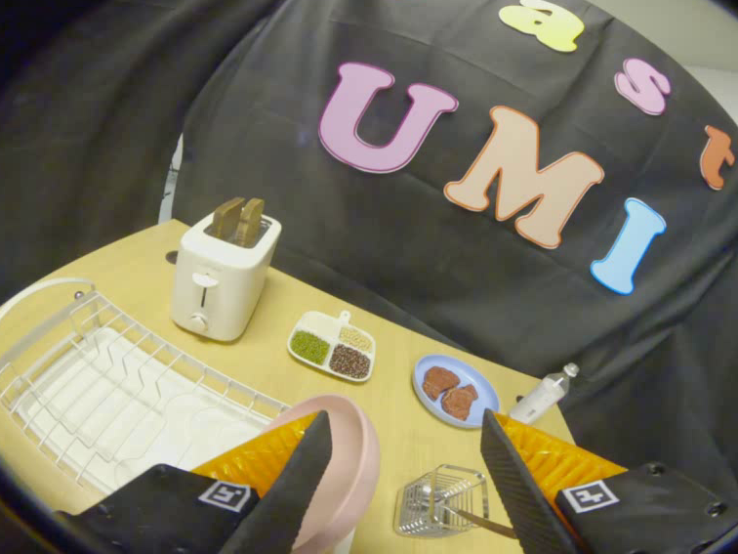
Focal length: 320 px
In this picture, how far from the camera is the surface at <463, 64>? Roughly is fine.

61 centimeters.

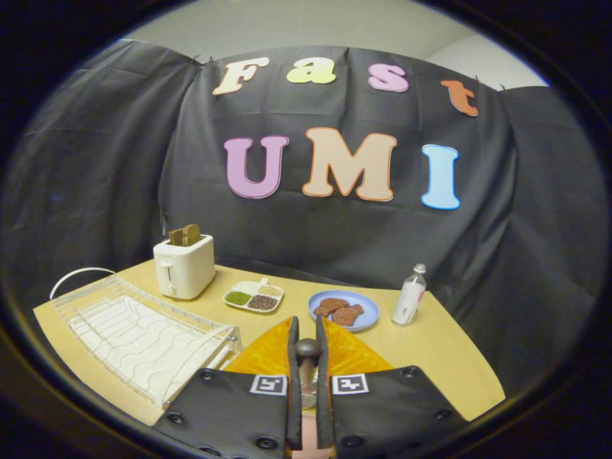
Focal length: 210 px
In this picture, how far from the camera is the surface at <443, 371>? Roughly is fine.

26 centimeters.

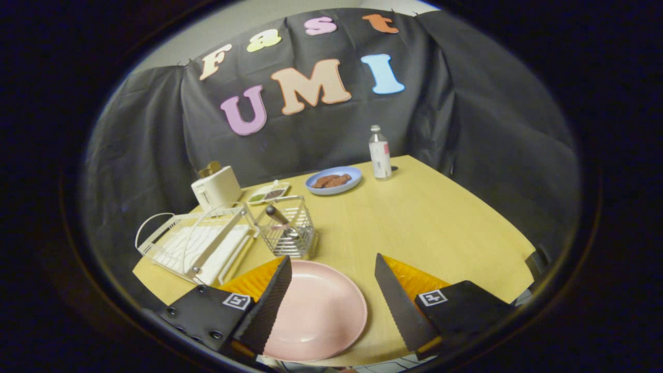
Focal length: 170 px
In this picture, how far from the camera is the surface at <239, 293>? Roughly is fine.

8 centimeters.

